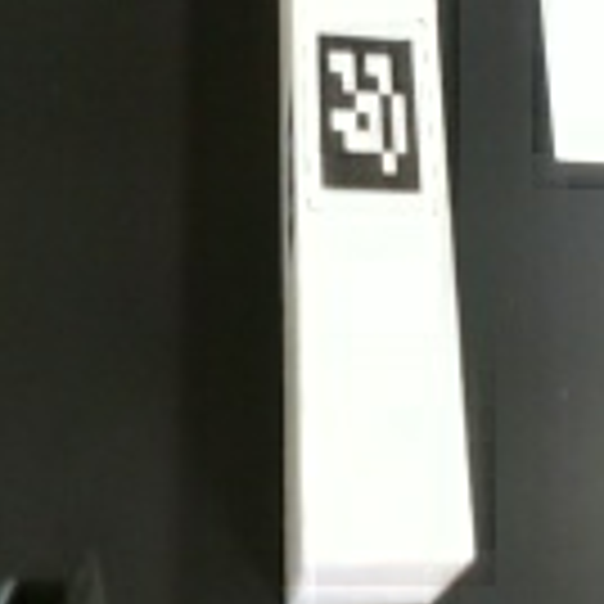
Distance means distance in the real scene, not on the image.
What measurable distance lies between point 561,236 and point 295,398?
0.078 m

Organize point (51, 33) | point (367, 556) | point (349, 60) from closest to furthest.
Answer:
point (367, 556) → point (349, 60) → point (51, 33)

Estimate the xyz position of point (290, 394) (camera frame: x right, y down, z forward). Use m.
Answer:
(-0.002, 0.010, 0.141)

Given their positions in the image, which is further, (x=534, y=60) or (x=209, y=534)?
(x=534, y=60)

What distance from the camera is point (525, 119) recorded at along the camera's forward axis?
0.178m

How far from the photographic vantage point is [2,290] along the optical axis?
15.6cm

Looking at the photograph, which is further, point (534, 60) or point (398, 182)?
point (534, 60)

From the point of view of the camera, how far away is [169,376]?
0.509 ft

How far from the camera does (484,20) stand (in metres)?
0.184

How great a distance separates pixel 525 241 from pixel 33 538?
115mm

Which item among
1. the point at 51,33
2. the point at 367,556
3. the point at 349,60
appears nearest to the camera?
the point at 367,556

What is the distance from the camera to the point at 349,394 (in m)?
0.126

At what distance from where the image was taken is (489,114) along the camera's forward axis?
0.177m

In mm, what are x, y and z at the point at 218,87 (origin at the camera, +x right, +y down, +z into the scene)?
(-20, -29, 172)

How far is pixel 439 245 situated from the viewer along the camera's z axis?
0.440 feet

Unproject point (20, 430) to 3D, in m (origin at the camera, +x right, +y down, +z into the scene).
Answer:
(-0.057, 0.014, 0.150)

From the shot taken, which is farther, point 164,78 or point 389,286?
point 164,78

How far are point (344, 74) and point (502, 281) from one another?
0.053m

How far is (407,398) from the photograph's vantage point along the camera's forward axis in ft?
0.415

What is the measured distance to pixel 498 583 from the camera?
15.2 centimetres

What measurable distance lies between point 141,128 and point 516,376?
0.093 m

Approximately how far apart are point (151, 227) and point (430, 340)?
0.067 meters
